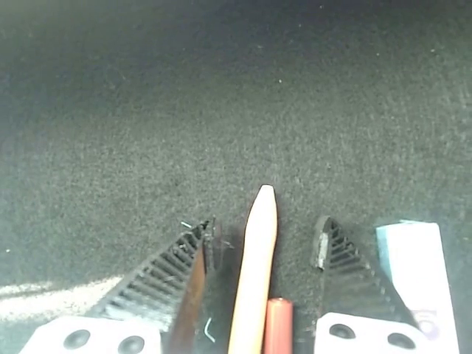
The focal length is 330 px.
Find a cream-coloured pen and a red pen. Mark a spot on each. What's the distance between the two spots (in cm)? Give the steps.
Cream-coloured pen: at (258, 254), depth ≈ 13.0 cm
Red pen: at (278, 324), depth ≈ 12.7 cm
Difference in the image plane ≈ 2.7 cm
Depth difference = 13.0 − 12.7 = 0.3 cm
Straight-line distance = √(difference in the image plane² + depth difference²) = √(2.7² + 0.3²) = 2.7 cm
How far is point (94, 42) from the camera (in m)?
0.179
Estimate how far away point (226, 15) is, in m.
0.170
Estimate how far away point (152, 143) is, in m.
0.160
